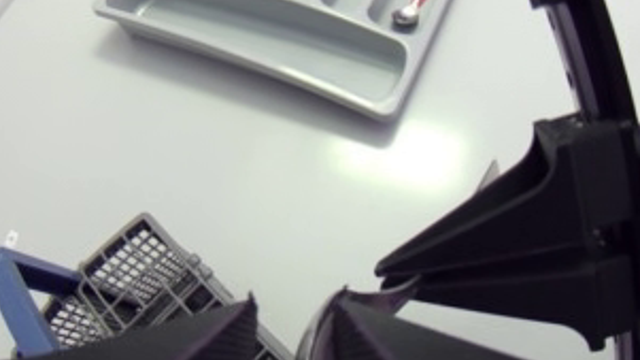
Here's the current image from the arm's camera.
measured depth of the grey drawer organizer seen at x=260, y=62 (metres):
0.433
the spot at x=147, y=265 range from camera (metres):
0.285
the spot at x=90, y=77 depth from viewpoint (metres):
0.511
closer: the spot at x=594, y=192 or the spot at x=92, y=201:
spot at x=594, y=192
camera range to the spot at x=464, y=143 (metres):
0.434
the spot at x=492, y=218 camera range (metres):
0.140
estimated depth of the spot at x=573, y=126 (metres):
0.136
